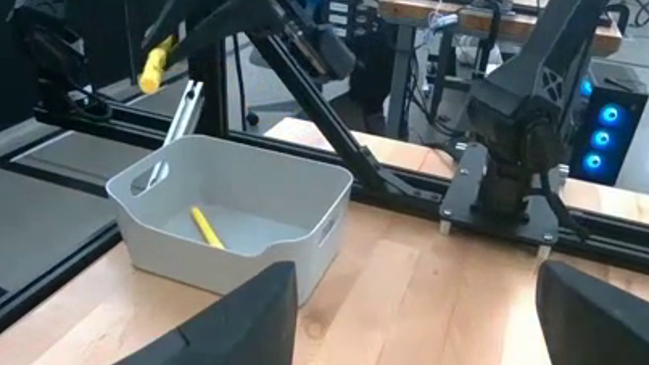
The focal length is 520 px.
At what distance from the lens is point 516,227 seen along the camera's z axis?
57.1cm

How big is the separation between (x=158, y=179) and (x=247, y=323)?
522mm

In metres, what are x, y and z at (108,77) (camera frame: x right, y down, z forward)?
(-1.297, -0.630, 3.264)

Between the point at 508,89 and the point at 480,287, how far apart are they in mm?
203

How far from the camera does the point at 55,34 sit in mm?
692

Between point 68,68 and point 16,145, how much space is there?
2311 millimetres

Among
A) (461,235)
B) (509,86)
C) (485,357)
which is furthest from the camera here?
(461,235)

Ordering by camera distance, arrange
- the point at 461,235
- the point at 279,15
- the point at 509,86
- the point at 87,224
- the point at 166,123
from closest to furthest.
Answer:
1. the point at 279,15
2. the point at 509,86
3. the point at 461,235
4. the point at 166,123
5. the point at 87,224

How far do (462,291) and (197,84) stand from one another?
1.292 feet

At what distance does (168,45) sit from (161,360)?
0.319 meters

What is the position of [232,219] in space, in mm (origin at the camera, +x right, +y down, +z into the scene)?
(-103, 42, 600)

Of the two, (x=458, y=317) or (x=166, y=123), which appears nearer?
(x=458, y=317)

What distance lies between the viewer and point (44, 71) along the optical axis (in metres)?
0.725

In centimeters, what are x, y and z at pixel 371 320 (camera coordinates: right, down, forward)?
(4.4, 12.8, 47.7)

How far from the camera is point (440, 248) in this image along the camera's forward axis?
1.925 feet

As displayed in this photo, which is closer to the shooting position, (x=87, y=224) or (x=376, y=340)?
(x=376, y=340)

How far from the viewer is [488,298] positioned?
51.2 cm

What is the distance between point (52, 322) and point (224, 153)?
251 mm

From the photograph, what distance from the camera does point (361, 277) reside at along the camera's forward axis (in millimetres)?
533

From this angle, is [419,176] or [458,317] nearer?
[458,317]

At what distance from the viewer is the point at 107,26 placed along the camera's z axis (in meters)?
3.177

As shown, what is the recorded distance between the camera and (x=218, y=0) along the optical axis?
1.155ft

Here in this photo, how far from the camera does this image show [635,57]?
13.435ft
